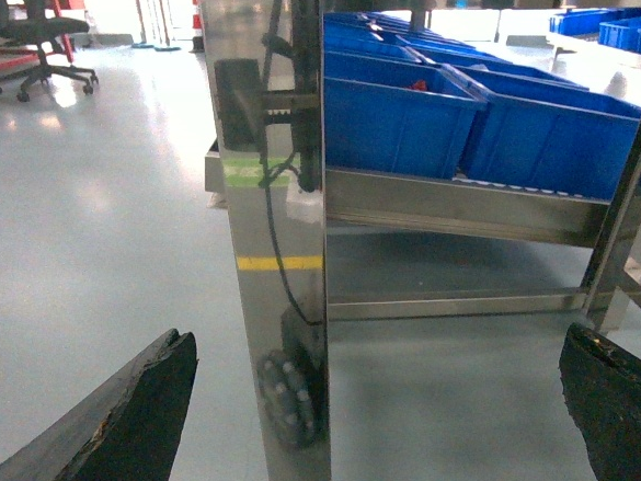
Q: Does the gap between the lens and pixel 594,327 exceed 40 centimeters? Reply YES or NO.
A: YES
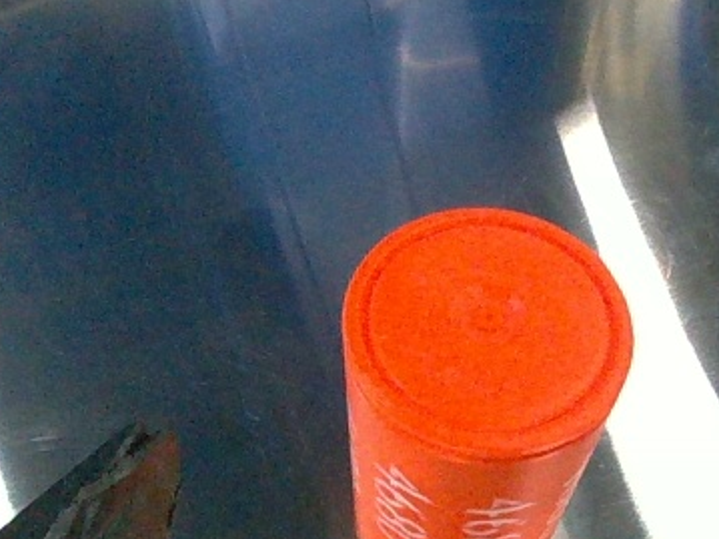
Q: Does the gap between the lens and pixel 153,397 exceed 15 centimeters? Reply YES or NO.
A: YES
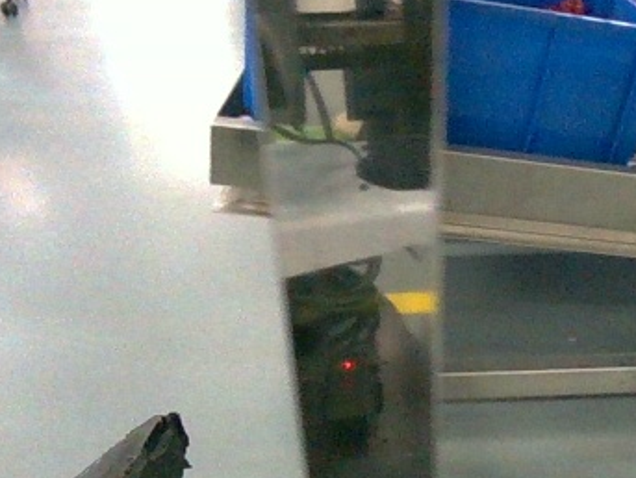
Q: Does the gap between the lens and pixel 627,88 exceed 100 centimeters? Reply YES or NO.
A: NO
